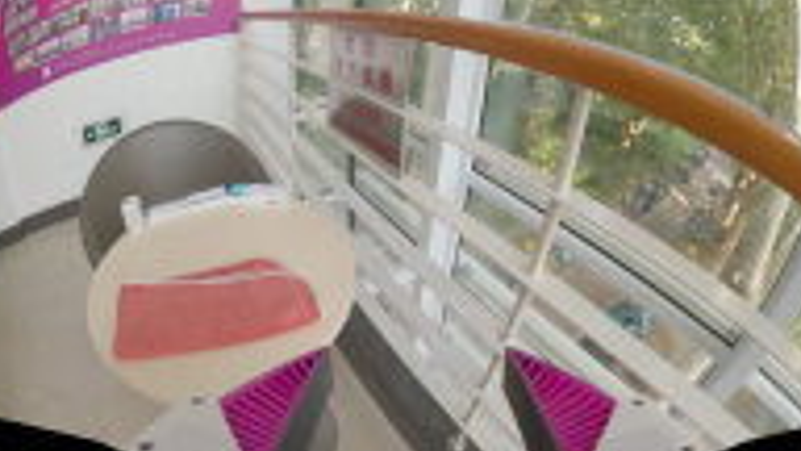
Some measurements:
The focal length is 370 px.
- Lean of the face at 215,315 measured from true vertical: 87°
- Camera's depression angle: 34°
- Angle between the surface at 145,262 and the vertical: 90°
